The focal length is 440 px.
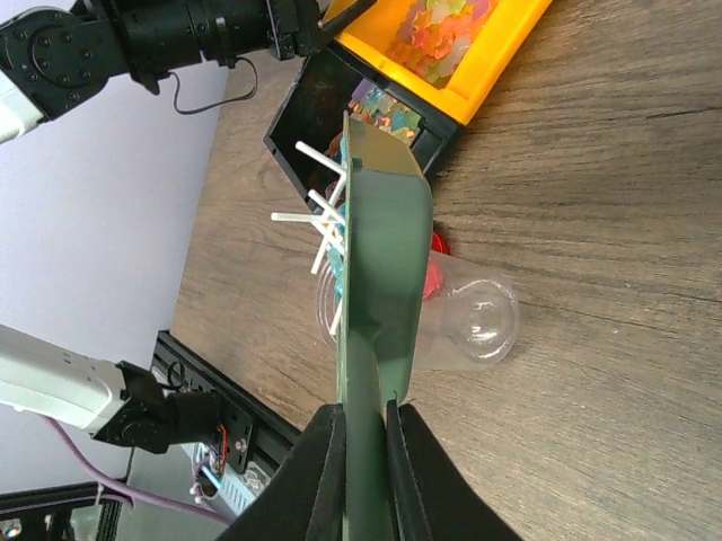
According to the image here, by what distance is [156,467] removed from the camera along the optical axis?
72.7 centimetres

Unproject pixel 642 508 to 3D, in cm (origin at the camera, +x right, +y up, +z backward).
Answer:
(15.0, -12.6, -23.1)

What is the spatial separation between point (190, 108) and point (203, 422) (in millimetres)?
556

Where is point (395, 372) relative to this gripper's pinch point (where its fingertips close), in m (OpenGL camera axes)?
(0.009, 0.004, -0.036)

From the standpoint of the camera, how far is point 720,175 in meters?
0.230

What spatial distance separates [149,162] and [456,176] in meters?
0.613

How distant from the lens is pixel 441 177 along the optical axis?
37.2 centimetres

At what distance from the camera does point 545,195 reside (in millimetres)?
301

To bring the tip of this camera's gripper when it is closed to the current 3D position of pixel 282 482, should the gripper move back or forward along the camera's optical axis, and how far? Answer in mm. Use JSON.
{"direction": "back", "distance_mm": 33}

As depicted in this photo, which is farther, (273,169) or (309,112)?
(273,169)

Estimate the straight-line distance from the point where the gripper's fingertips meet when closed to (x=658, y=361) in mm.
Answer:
215

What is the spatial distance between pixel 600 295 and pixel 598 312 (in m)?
0.010

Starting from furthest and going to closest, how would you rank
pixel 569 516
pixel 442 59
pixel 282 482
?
1. pixel 442 59
2. pixel 569 516
3. pixel 282 482

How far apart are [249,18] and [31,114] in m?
0.173

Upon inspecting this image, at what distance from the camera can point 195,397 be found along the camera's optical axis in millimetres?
552

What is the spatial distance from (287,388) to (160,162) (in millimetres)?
512

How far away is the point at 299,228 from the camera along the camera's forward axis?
1.716 feet

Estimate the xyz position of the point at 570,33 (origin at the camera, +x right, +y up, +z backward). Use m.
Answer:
(0.149, 0.167, -0.307)

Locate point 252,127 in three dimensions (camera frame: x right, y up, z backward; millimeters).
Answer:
(-162, 217, -668)

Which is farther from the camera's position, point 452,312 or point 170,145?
point 170,145

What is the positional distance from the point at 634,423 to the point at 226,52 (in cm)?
38.5

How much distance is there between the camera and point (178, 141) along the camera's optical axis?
2.597 ft

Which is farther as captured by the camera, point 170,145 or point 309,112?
point 170,145

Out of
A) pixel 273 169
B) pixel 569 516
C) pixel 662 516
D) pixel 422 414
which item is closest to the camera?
pixel 662 516

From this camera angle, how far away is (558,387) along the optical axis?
0.273 m

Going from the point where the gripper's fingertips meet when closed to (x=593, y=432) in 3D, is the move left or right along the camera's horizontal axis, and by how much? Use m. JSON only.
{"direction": "right", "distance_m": 0.136}

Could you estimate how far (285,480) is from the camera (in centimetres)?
6.2
